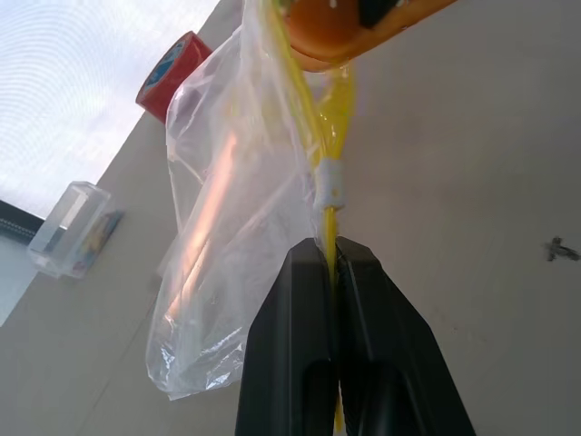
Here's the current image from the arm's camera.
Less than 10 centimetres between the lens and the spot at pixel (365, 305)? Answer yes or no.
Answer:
Yes.
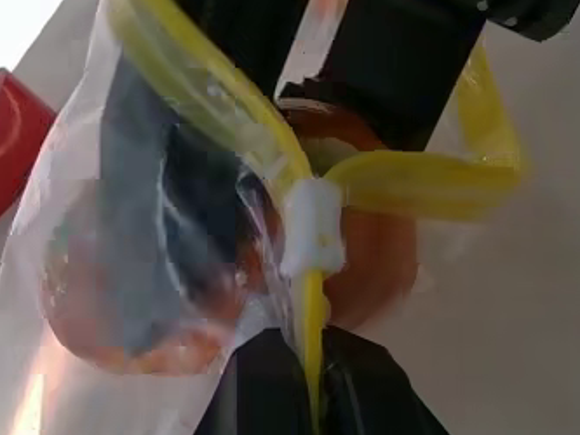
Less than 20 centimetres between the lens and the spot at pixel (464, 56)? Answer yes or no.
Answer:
Yes.
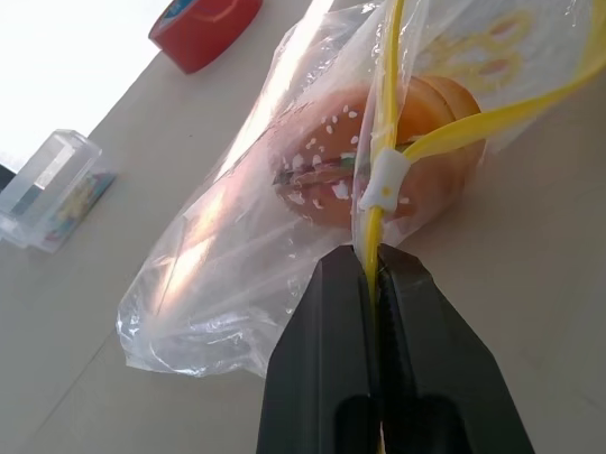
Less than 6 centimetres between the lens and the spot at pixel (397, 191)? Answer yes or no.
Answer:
No.
